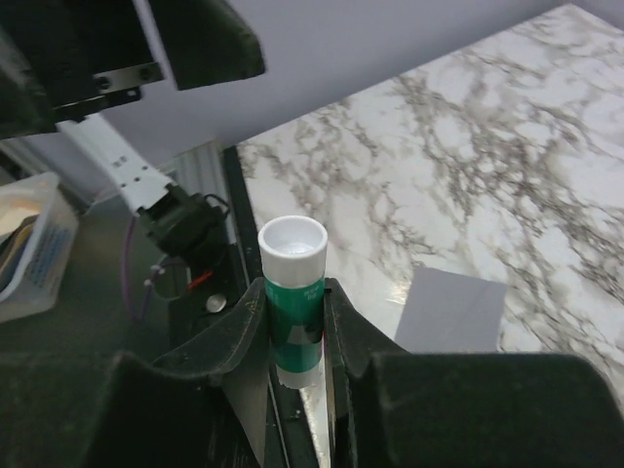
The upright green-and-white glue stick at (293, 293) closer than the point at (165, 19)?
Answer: Yes.
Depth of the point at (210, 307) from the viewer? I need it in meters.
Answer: Roughly 0.553 meters.
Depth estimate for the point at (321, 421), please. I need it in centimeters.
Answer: Roughly 43.3 centimeters.
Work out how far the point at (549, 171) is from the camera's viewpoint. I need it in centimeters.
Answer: Roughly 53.6 centimeters.
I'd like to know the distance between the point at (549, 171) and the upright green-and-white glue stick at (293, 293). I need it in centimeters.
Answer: Roughly 54.9 centimeters.
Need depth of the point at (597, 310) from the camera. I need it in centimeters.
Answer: Roughly 42.0 centimeters.
